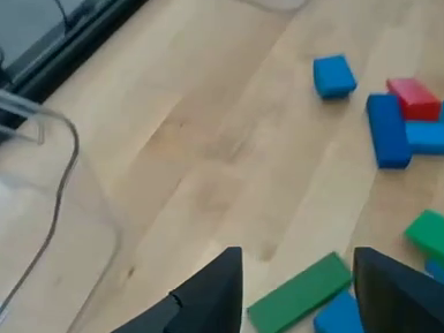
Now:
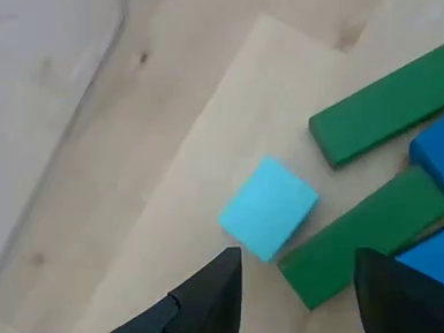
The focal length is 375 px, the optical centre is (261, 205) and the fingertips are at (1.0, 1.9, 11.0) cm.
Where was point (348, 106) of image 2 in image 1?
[272, 297]
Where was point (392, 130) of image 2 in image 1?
[301, 313]
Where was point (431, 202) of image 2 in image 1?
out of view
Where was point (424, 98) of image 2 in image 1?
[318, 290]
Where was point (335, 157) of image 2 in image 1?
out of view
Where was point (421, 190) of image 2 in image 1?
out of view
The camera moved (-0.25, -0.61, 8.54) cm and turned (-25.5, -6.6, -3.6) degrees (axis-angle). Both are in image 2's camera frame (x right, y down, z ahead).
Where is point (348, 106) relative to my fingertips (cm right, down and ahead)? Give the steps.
In image 1: (272, 297)
Lens distortion: small
Corrected for the turn = (272, 297) rotated by (25.5, 6.6, 3.6) degrees = (315, 129)
Shift in x = 315 - 348 = -33 px
Pixels from centre = 315 - 261 = 54 px
Depth = (focal length × move right - pixels from centre × move ahead) / shift = (375 × (-0.25) - 54 × 8.54) / (-33) = (-93.75 - 461.16) / (-33) = -554.91 / (-33) = 16.8 cm
Right of the camera = (x - centre x) × depth / focal length = (348 - 261) × 16.8 / 375 = 3.9 cm
Down from the camera = (y - centre y) × depth / focal length = (106 - 205) × 16.8 / 375 = -4.4 cm
From the fingertips = (right, down, depth) - fingertips = (3.9, -4.4, 16.8) - (1.0, 1.9, 11.0) = (2.9, -6.3, 5.8) cm
Would closing now pinch that exact spot? no
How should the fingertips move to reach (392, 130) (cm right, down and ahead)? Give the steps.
In image 1: (301, 313)
Lens distortion: small
Corrected for the turn = (301, 313) rotated by (25.5, 6.6, 3.6) degrees = (343, 147)
Shift in x = 343 - 392 = -49 px
Pixels from centre = 343 - 261 = 82 px
Depth = (focal length × move right - pixels from centre × move ahead) / shift = (375 × (-0.25) - 82 × 8.54) / (-49) = (-93.75 - 700.28) / (-49) = -794.03 / (-49) = 16.2 cm
Right of the camera = (x - centre x) × depth / focal length = (392 - 261) × 16.2 / 375 = 5.7 cm
Down from the camera = (y - centre y) × depth / focal length = (130 - 205) × 16.2 / 375 = -3.2 cm
From the fingertips = (right, down, depth) - fingertips = (5.7, -3.2, 16.2) - (1.0, 1.9, 11.0) = (4.7, -5.1, 5.2) cm
Would closing now pinch that exact spot? no
